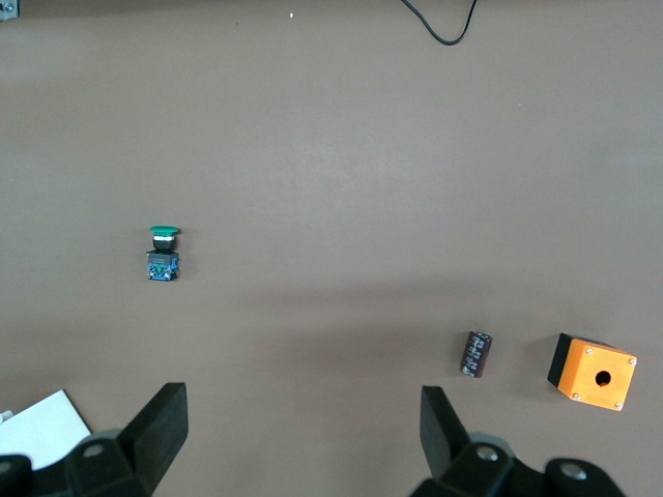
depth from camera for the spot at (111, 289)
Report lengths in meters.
It's about 0.615 m away.
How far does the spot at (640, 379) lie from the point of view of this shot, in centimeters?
The depth is 59.7 cm.
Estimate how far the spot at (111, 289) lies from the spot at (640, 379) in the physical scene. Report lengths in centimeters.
It comes to 81.6 cm.
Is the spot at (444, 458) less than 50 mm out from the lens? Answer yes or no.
No.
